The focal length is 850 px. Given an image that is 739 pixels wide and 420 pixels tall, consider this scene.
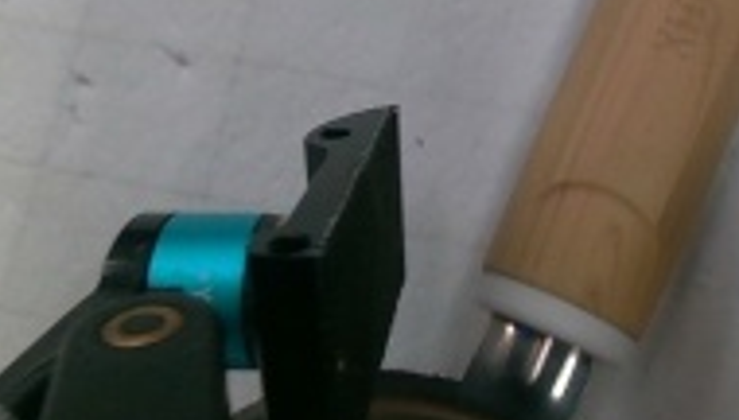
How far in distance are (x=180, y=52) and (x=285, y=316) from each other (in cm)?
6.7

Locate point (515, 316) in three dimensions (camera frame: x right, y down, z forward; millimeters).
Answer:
(17, 12, 99)

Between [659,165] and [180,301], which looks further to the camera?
[659,165]

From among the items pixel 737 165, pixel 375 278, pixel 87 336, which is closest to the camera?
pixel 87 336

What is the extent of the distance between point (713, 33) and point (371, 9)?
50mm

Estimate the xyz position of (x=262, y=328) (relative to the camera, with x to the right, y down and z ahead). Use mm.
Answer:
(-8, 10, 74)

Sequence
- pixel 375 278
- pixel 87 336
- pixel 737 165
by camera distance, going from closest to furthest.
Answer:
pixel 87 336, pixel 375 278, pixel 737 165

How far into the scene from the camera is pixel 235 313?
3.05 inches

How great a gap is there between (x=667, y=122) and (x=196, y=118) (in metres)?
0.07

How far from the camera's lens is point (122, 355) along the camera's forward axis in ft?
0.22

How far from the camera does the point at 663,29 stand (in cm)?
10.0

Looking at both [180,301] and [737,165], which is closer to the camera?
[180,301]

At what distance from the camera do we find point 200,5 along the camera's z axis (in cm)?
12.8

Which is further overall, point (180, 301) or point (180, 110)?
point (180, 110)

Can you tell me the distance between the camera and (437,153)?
12.1 centimetres

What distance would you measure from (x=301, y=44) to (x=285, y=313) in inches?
2.45

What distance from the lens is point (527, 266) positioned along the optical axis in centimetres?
9.8

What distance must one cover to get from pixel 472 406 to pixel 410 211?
1.18 inches

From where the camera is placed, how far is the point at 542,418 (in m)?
0.10

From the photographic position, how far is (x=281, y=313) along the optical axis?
0.239ft

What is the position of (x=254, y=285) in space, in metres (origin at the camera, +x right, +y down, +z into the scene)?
(-0.009, 0.006, 0.073)

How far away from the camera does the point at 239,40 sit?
5.00 inches
